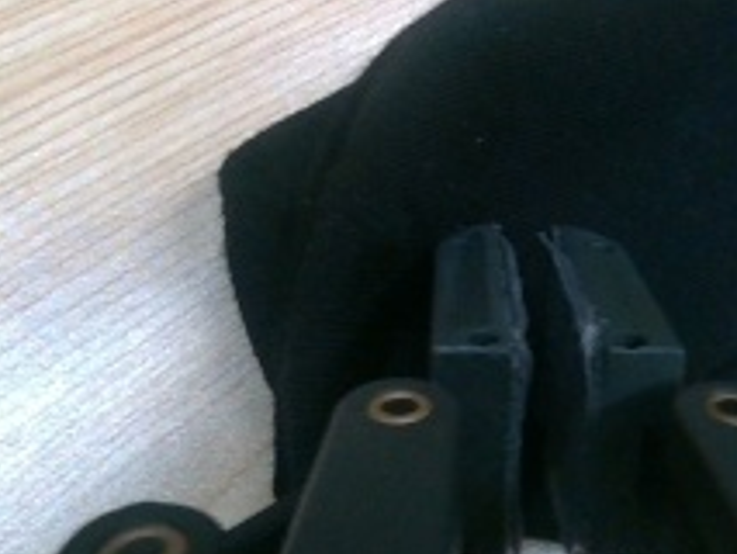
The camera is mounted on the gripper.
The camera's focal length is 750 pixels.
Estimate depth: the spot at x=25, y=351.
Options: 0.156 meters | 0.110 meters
0.110 meters

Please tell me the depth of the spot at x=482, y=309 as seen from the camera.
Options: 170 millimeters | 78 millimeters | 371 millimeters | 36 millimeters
78 millimeters

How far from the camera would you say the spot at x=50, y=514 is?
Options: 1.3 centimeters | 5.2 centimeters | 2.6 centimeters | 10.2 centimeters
10.2 centimeters

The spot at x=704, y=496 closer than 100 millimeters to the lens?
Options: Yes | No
Yes

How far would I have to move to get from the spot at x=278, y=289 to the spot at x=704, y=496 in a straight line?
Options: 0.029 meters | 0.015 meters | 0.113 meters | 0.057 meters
0.057 meters

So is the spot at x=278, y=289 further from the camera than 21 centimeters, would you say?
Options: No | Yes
No

